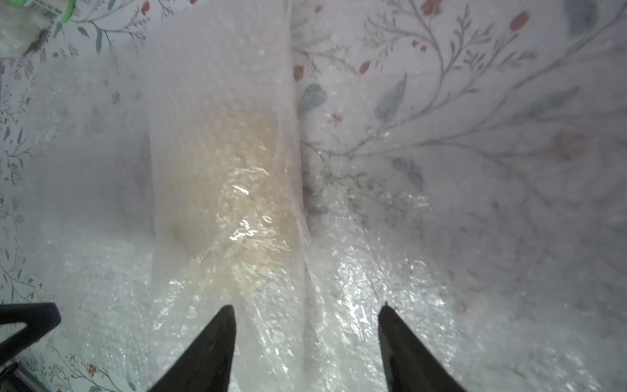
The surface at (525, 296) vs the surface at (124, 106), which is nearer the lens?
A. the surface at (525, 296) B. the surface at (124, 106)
A
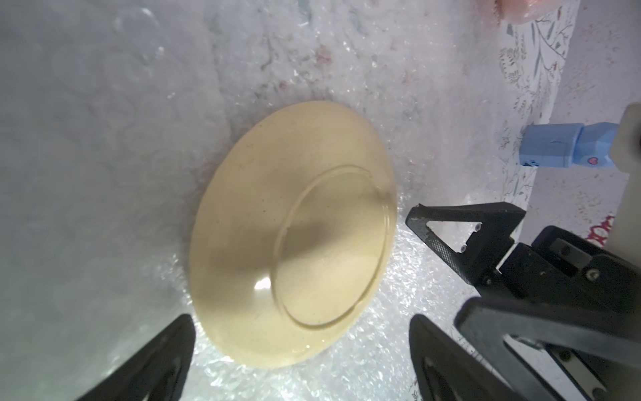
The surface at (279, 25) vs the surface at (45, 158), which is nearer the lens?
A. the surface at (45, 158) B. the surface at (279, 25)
A
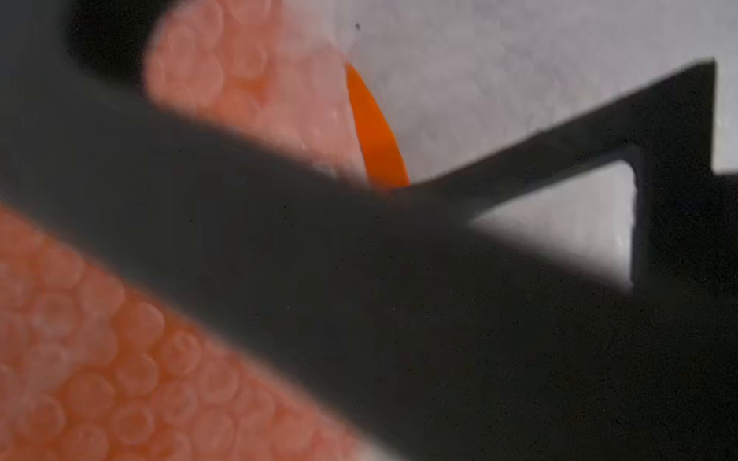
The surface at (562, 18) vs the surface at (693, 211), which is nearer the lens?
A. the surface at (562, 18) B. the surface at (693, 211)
B
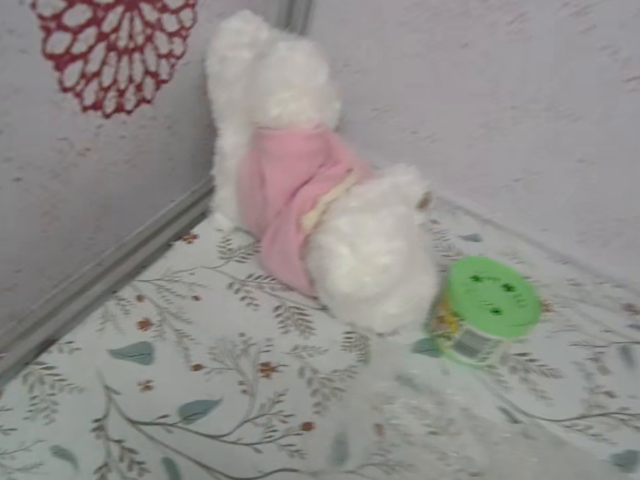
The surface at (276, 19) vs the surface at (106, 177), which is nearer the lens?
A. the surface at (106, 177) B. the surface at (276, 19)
A
